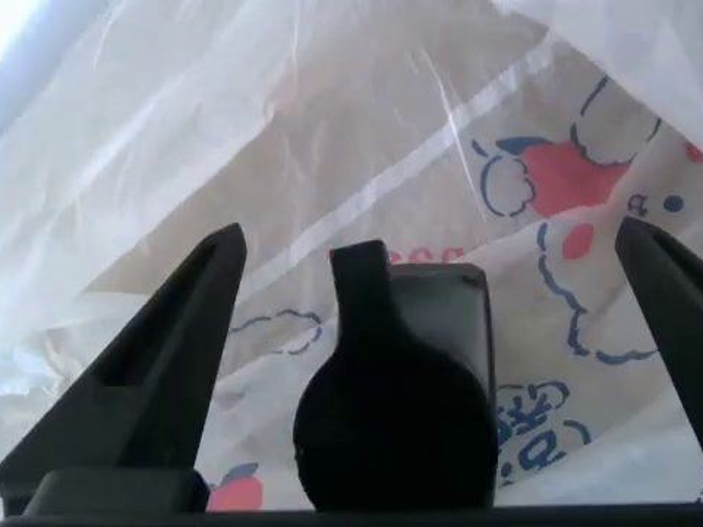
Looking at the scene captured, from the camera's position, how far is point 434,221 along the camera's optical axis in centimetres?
19.1

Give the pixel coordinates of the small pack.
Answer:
[457,311]

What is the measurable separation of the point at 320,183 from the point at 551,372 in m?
0.120

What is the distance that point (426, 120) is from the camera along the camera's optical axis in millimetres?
195

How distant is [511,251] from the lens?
181 millimetres

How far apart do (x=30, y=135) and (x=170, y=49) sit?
0.256ft

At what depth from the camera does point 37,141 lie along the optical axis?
0.236 meters

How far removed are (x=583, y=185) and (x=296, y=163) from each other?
0.383 feet

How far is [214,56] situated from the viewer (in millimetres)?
225

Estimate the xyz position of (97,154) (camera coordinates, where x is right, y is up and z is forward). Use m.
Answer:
(-0.115, 0.050, 0.228)

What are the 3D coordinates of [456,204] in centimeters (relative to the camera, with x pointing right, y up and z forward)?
(4.3, 2.4, 19.0)

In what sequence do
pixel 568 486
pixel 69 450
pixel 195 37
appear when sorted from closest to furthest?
pixel 69 450 < pixel 568 486 < pixel 195 37

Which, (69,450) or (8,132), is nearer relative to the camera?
(69,450)

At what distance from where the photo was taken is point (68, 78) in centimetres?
23.9

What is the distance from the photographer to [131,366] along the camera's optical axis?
8.6 cm

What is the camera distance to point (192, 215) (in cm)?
21.3

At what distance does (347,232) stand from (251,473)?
0.101 m

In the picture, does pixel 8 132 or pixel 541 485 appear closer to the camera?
pixel 541 485
